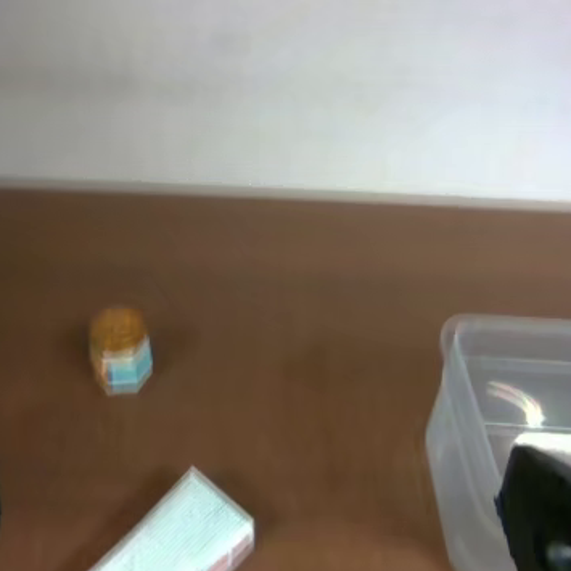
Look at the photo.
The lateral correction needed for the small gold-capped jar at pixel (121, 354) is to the left.
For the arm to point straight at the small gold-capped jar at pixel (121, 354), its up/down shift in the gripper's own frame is 13.5cm down.
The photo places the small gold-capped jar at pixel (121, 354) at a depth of 37.6cm.
